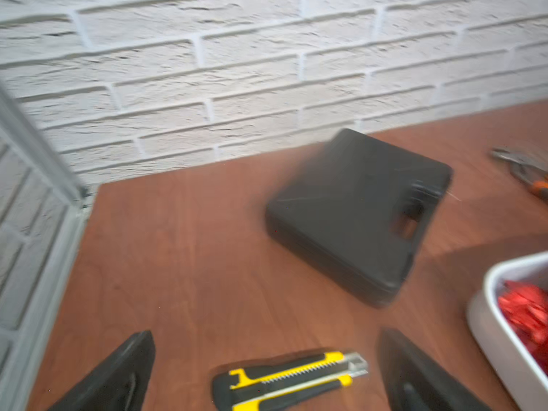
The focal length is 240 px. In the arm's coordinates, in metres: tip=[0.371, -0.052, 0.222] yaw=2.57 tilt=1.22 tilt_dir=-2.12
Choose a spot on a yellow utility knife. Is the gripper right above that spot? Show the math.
Yellow utility knife: at (259, 387)
Where the gripper would land: (282, 399)
Error right in the picture: about -0.023 m
Error up in the picture: about 0.009 m
Picture right, in the arm's axes = (cos(yaw), sin(yaw)) = (cos(2.57), sin(2.57)) = (-0.841, 0.541)
Picture up, in the arm's axes = (-sin(yaw), cos(yaw)) = (-0.541, -0.841)
Move = error right * picture right + error up * picture up = -0.023 * (-0.841, 0.541) + 0.009 * (-0.541, -0.841) = (0.014, -0.020) m
New position = tip + move = (0.371, -0.052) + (0.014, -0.020) = (0.385, -0.072) m
Length of the move = sqrt(0.014^2 + (-0.020)^2) = 0.024 m
Lined up (within 0.02 m)? 0.024 >= 0.02, so no
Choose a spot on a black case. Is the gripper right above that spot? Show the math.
Black case: at (350, 215)
Where the gripper would land: (282, 399)
Error right in the picture: about 0.098 m
Error up in the picture: about 0.173 m
Picture right, in the arm's axes = (cos(yaw), sin(yaw)) = (cos(2.57), sin(2.57)) = (-0.841, 0.541)
Picture up, in the arm's axes = (-sin(yaw), cos(yaw)) = (-0.541, -0.841)
Move = error right * picture right + error up * picture up = 0.098 * (-0.841, 0.541) + 0.173 * (-0.541, -0.841) = (-0.176, -0.092) m
New position = tip + move = (0.371, -0.052) + (-0.176, -0.092) = (0.195, -0.144) m
Length of the move = sqrt((-0.176)^2 + (-0.092)^2) = 0.199 m
Lined up (within 0.02 m)? 0.199 >= 0.02, so no
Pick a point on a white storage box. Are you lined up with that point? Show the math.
White storage box: at (543, 268)
Where the gripper would land: (282, 399)
Error right in the picture: about 0.292 m
Error up in the picture: about 0.100 m
Picture right, in the arm's axes = (cos(yaw), sin(yaw)) = (cos(2.57), sin(2.57)) = (-0.841, 0.541)
Picture up, in the arm's axes = (-sin(yaw), cos(yaw)) = (-0.541, -0.841)
Move = error right * picture right + error up * picture up = 0.292 * (-0.841, 0.541) + 0.100 * (-0.541, -0.841) = (-0.300, 0.074) m
New position = tip + move = (0.371, -0.052) + (-0.300, 0.074) = (0.071, 0.022) m
Length of the move = sqrt((-0.300)^2 + 0.074^2) = 0.309 m
Lined up (within 0.02 m)? 0.309 >= 0.02, so no
